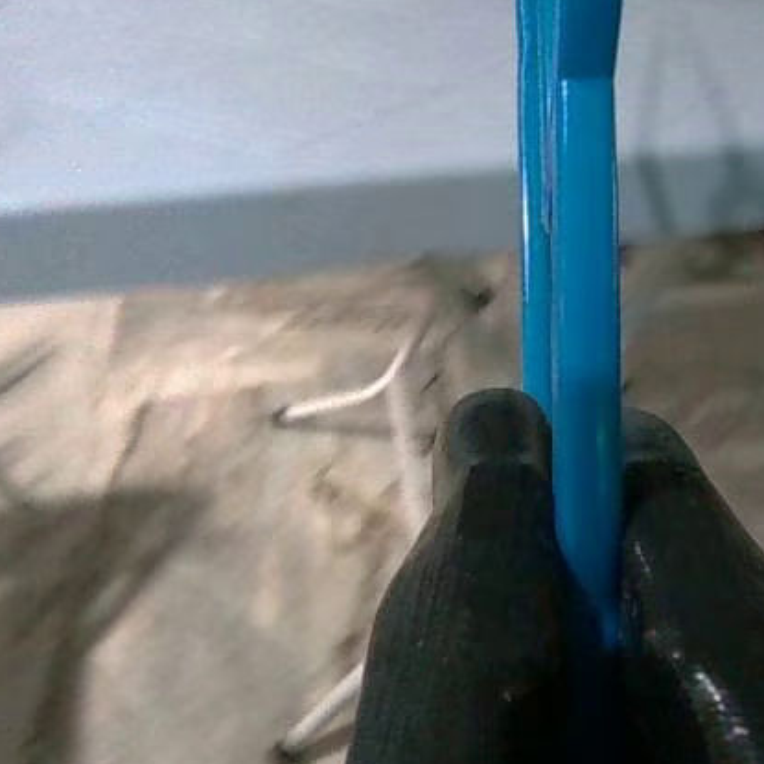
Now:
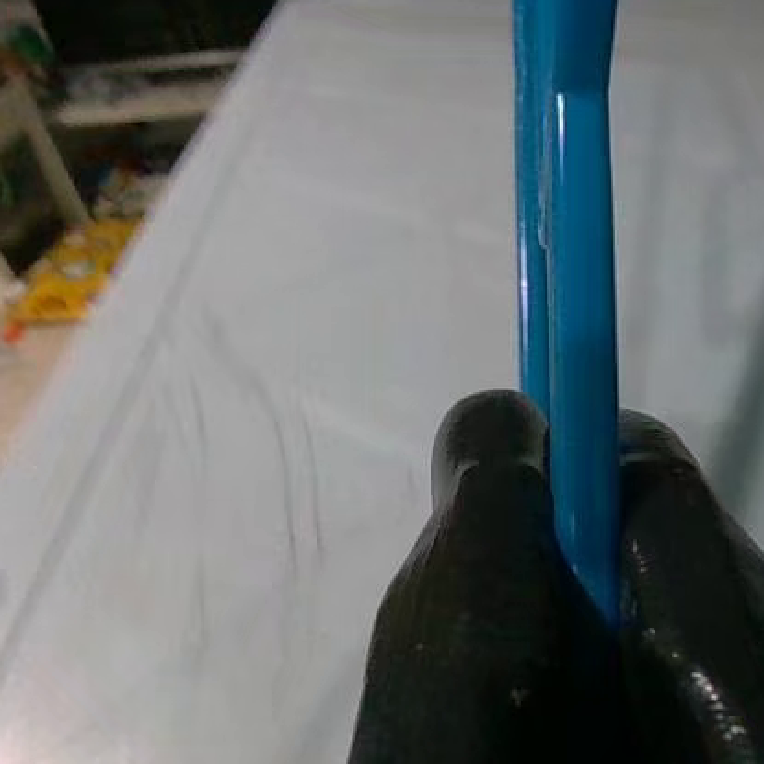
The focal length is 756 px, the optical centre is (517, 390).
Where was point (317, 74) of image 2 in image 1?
out of view
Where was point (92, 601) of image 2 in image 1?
out of view
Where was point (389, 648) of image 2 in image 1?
on the gripper
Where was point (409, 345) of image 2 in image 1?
[119, 51]
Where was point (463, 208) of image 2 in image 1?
[187, 1]
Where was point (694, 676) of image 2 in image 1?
on the gripper
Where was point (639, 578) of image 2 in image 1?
on the gripper
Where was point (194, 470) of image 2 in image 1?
out of view
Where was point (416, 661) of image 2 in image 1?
on the gripper
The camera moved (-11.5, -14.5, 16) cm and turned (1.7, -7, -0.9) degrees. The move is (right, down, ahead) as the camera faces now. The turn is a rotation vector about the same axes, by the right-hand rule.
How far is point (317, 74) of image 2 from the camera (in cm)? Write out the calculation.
Match in image 1: out of view, so can't triangulate
Depth by eye ≈ 48.8 cm
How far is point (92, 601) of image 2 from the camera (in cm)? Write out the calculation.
Match in image 1: out of view, so can't triangulate
Depth by eye ≈ 16.8 cm
